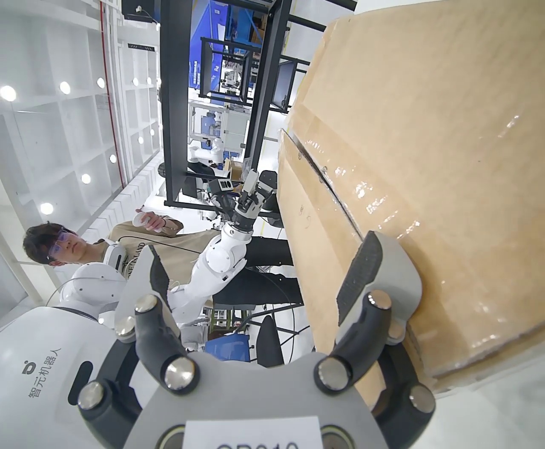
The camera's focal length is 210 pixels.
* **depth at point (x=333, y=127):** 17 cm
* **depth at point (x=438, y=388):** 8 cm
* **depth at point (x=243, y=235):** 50 cm
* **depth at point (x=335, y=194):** 16 cm
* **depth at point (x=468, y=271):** 7 cm
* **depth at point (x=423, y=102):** 10 cm
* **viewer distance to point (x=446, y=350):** 7 cm
